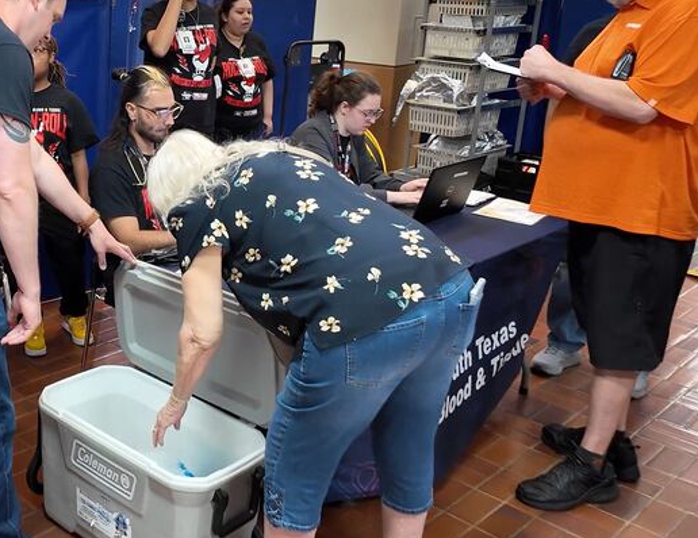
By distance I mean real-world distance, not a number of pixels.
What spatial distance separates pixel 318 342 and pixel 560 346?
2237mm

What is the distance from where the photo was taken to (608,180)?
2375 mm

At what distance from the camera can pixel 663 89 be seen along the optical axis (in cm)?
221

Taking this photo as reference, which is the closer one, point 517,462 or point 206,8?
point 517,462

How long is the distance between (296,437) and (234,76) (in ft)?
7.95

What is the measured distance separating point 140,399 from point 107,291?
697 millimetres

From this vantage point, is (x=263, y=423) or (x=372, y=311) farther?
(x=263, y=423)

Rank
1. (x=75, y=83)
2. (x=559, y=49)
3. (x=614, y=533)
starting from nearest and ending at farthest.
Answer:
(x=614, y=533)
(x=75, y=83)
(x=559, y=49)

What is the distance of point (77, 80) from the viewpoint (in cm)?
375

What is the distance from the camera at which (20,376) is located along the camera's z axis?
3.20 metres

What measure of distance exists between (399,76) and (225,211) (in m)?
3.81

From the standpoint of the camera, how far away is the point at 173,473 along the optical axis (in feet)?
6.71

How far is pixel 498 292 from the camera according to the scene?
2.56 metres

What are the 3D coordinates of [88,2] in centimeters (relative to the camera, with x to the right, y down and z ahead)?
(-118, -121, 362)

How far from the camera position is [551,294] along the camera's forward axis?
357 cm

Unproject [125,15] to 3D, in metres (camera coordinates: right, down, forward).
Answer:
(-1.13, -1.28, 4.04)

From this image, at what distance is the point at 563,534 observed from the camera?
2.51 meters

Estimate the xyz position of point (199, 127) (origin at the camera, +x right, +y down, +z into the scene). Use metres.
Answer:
(-0.66, -0.63, 3.56)

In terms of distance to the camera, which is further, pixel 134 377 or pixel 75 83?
pixel 75 83

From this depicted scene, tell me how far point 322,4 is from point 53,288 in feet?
8.86

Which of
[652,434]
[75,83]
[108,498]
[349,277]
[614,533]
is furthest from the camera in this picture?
[75,83]

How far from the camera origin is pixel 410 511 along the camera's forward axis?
196cm

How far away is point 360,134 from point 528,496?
144 centimetres
